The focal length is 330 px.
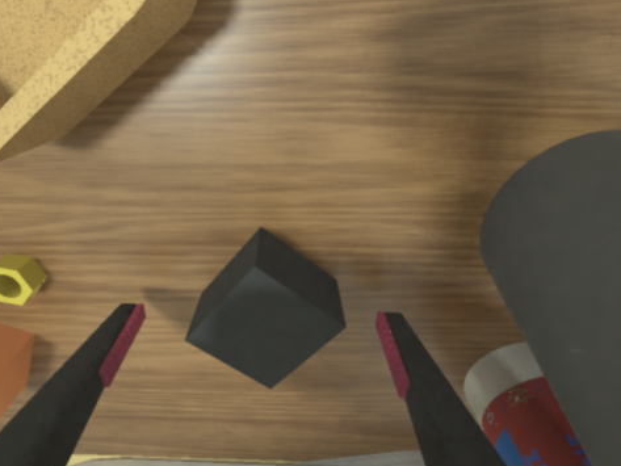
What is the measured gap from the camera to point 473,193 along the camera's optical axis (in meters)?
0.11

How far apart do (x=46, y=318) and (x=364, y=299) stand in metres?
0.13

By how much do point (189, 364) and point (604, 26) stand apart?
0.18 m

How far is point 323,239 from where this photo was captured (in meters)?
0.12

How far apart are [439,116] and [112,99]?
0.318ft

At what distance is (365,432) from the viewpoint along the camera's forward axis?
0.17 metres

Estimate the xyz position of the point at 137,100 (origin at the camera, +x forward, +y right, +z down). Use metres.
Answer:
(0.091, -0.052, -0.040)

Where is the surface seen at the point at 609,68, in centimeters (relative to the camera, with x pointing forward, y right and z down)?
(9.7, 8.1, -4.5)

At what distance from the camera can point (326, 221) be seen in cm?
11.6

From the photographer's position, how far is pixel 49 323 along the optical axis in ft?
0.43

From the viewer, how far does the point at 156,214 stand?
0.11 meters

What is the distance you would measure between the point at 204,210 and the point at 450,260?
89 mm

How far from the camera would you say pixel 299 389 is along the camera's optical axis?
0.16 meters

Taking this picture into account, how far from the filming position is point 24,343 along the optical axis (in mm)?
130
